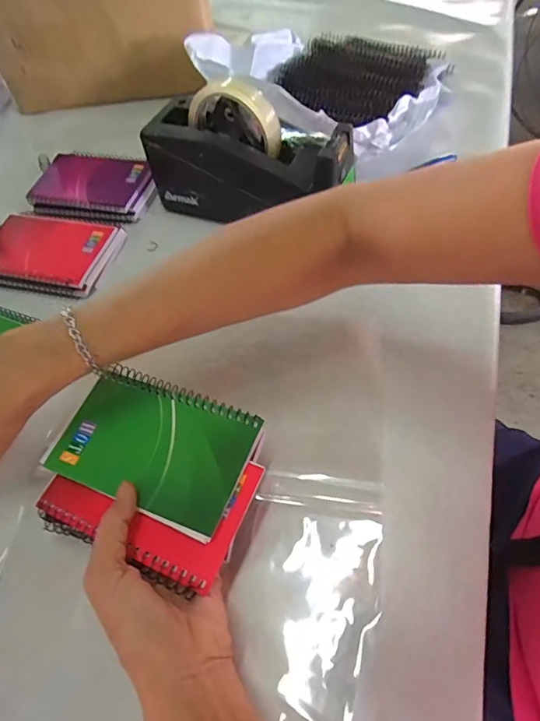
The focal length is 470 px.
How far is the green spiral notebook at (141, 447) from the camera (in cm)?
32.0
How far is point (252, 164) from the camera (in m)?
0.43
